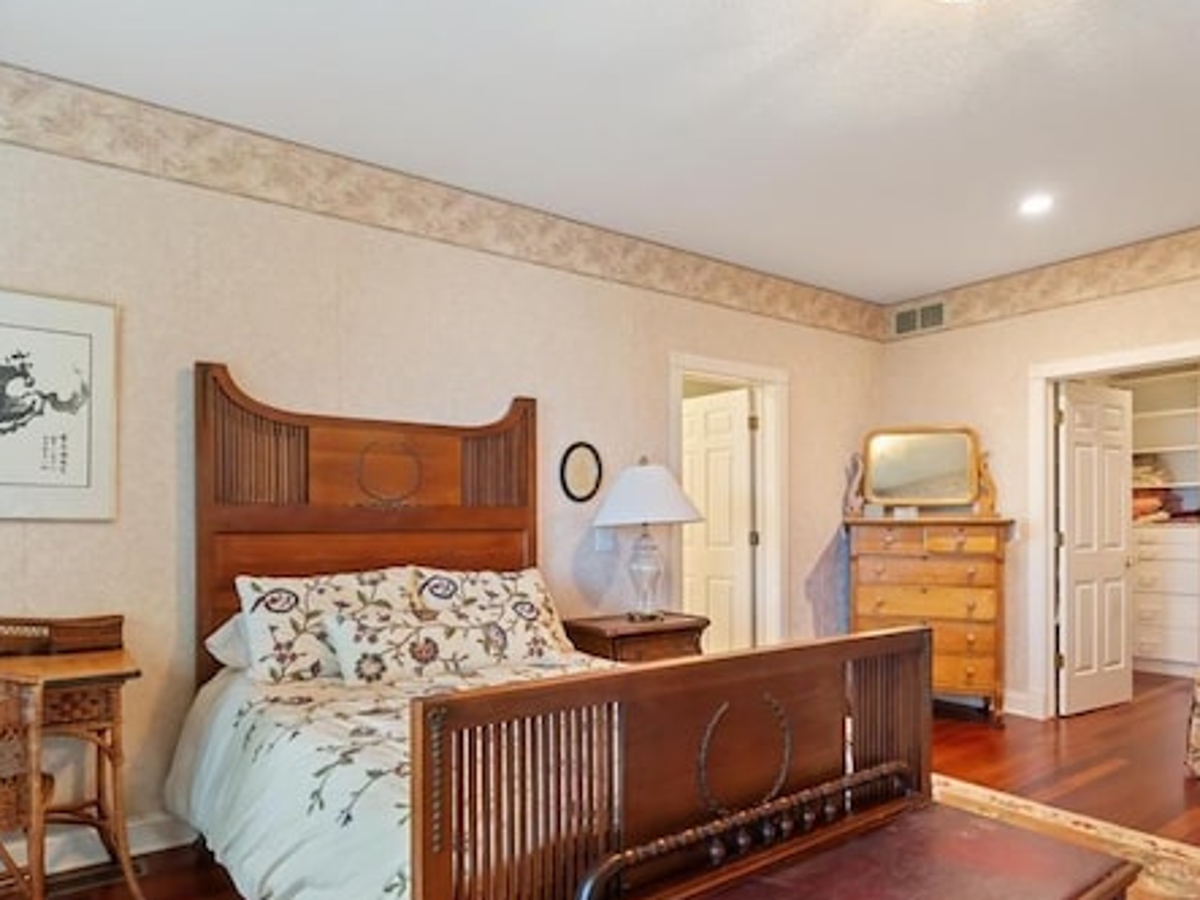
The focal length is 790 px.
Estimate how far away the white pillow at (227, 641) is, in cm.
288.3
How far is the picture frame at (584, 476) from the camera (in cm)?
403.9
